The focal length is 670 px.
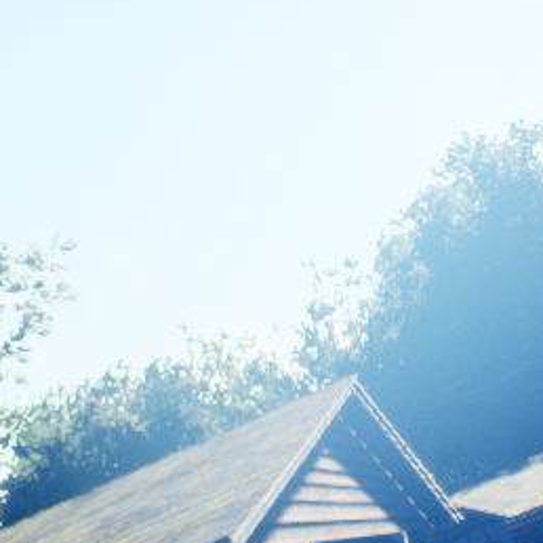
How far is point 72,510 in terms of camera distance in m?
11.9

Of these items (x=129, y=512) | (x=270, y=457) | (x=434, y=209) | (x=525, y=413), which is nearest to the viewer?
(x=270, y=457)

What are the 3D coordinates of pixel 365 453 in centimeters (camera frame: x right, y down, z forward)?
(182, 320, 1299)

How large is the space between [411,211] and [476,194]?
11.9m

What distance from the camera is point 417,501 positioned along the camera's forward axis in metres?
15.0

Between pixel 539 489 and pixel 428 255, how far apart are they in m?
31.0

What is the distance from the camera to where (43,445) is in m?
61.2

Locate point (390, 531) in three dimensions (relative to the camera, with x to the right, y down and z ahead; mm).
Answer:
(2172, 4343, 12507)

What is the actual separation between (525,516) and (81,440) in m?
43.4

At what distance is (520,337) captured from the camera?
47334mm

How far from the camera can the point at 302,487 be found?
9560 millimetres

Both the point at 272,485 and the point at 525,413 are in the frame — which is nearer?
the point at 272,485

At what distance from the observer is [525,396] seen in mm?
44482

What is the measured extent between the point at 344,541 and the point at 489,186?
141 ft

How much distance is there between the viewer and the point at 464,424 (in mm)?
44311

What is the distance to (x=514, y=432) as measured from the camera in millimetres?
47352

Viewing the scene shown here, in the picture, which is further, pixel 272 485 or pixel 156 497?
pixel 156 497

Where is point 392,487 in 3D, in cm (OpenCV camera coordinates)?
(246, 403, 1383)

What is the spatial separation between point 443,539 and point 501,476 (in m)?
3.92

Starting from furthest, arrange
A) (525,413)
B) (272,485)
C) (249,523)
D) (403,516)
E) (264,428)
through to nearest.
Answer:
(525,413), (403,516), (264,428), (272,485), (249,523)

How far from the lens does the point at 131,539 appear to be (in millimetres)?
7584

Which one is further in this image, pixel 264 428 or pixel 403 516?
pixel 403 516

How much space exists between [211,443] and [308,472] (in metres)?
2.43
